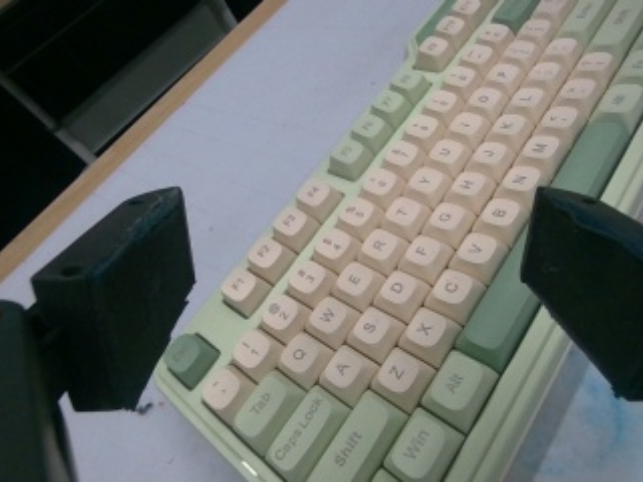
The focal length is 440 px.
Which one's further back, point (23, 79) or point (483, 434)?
Point (23, 79).

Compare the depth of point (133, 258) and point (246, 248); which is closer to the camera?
Point (133, 258).

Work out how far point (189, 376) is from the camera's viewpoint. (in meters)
0.185 meters.

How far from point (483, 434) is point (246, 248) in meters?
0.174 meters.

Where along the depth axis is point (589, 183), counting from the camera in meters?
0.165 meters.

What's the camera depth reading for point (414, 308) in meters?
0.168 meters.

